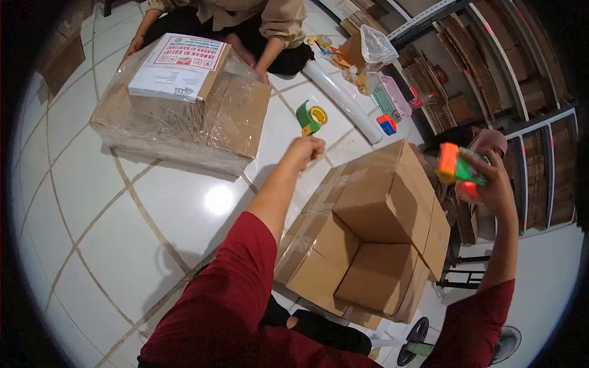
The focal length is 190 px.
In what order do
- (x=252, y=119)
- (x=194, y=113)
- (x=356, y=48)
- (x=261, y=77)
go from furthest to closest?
(x=356, y=48), (x=261, y=77), (x=252, y=119), (x=194, y=113)

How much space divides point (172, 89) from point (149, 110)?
7.6 centimetres

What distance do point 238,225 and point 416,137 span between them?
55.61 inches

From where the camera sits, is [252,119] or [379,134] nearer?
[252,119]

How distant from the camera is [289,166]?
363 mm

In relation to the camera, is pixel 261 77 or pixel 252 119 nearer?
pixel 252 119

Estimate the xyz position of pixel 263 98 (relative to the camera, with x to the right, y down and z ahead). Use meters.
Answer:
(-0.096, -0.215, 0.433)

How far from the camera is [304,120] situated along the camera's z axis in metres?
0.681

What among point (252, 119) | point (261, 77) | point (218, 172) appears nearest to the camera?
point (252, 119)

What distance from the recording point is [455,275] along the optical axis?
108.6cm

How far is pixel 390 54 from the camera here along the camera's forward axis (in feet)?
2.663

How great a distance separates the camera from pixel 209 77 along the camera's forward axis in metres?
0.265

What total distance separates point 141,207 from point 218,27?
0.654 m

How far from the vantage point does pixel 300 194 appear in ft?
2.164

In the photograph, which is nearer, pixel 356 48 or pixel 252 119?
pixel 252 119

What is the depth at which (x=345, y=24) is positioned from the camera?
981mm

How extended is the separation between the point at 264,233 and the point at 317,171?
43.6 centimetres

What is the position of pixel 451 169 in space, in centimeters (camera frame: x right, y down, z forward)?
(25.0, -2.5, 23.9)

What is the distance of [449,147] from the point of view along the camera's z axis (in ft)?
0.840

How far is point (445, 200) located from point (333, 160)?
2.614 ft

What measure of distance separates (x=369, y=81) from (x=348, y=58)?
0.678 feet

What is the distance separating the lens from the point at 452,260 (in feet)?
3.948

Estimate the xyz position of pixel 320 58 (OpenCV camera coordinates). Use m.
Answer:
(0.104, -0.685, 0.856)
